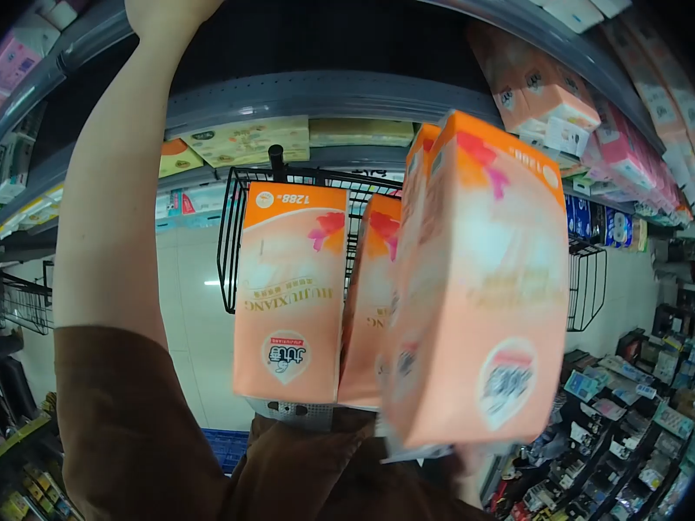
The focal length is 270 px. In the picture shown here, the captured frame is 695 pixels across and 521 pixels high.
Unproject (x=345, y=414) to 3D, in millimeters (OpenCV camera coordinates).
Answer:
(-1, 256, 392)

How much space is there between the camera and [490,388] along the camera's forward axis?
0.563 ft

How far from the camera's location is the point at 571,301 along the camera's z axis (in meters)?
0.588

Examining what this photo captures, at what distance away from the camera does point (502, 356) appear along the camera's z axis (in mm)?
178

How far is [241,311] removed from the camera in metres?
0.340

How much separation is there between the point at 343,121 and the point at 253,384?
0.649m

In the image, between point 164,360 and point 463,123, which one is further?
point 463,123

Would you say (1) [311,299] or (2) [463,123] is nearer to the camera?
(2) [463,123]

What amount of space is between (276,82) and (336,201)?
0.839 ft

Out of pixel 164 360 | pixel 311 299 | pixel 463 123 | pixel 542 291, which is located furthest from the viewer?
pixel 311 299

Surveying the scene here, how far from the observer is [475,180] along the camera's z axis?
21.0cm

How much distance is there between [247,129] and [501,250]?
0.530 meters

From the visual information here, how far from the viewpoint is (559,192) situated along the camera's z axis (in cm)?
22.9

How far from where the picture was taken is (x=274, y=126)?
508 millimetres

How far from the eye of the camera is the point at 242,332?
1.105 feet

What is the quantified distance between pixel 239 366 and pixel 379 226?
288 millimetres

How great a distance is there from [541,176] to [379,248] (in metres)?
0.247

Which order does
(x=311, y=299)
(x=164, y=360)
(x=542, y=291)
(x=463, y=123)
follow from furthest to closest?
1. (x=311, y=299)
2. (x=463, y=123)
3. (x=542, y=291)
4. (x=164, y=360)

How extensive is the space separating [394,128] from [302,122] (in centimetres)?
30.6

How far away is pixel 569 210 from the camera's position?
126.9 centimetres

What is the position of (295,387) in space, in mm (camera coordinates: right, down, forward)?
(-71, 176, 336)

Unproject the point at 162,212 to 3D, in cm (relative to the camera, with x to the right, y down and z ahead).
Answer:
(-91.1, -26.0, 107.8)
